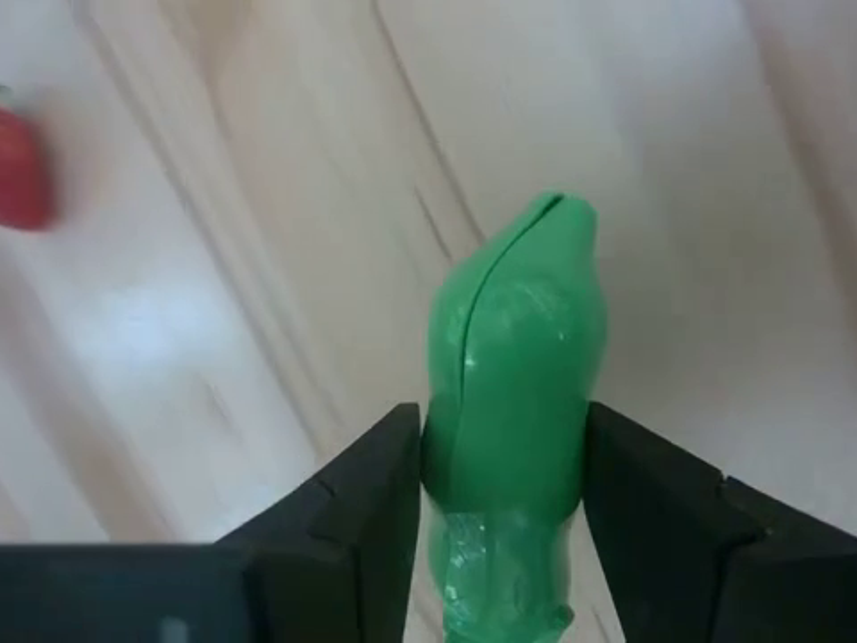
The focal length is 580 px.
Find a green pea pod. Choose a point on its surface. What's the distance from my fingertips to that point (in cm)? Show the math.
Where the fingertips would meet: pixel (500, 423), depth ≈ 10.9 cm
Green pea pod: pixel (516, 336), depth ≈ 8.8 cm
Ahead = object depth − fingertip depth = 8.8 − 10.9 = -2.1 cm
Right of the fingertips ≈ 0.0 cm
Down from the fingertips ≈ -1.7 cm
Total distance = √(ahead² + right² + down²) = √((-2.1)² + 0.0² + (-1.7)²) = 2.7 cm
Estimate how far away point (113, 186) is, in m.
0.168
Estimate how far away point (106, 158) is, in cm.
16.6
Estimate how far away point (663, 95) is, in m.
0.111
